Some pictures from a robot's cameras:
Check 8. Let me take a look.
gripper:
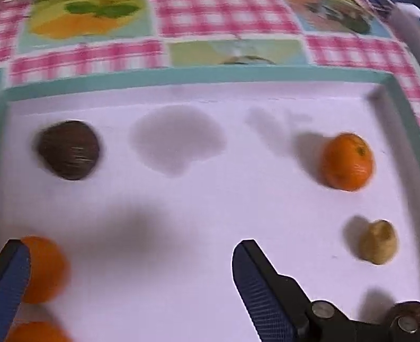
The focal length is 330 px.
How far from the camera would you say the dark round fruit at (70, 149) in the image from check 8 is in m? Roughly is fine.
Around 0.16 m.
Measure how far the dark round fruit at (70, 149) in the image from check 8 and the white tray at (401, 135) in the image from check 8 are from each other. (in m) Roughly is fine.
Around 0.22 m.
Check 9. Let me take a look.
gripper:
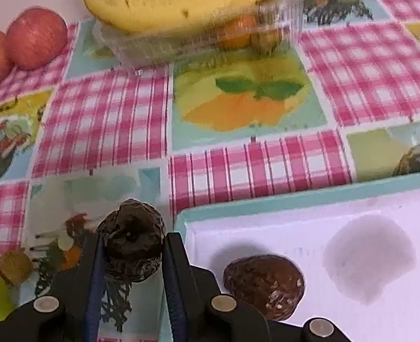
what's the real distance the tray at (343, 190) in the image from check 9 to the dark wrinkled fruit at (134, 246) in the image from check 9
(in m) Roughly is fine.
Around 0.11 m.
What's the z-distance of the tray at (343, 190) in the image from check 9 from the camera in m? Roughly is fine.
Around 0.16 m.
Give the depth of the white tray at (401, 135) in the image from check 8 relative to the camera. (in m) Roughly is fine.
Around 0.21 m.
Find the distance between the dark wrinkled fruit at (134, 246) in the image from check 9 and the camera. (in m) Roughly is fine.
Around 0.12 m.
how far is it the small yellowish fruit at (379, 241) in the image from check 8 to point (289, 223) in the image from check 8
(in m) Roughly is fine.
Around 0.06 m.
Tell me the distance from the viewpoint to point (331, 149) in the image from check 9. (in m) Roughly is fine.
Around 0.20 m.
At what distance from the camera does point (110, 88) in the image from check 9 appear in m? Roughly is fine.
Around 0.27 m.
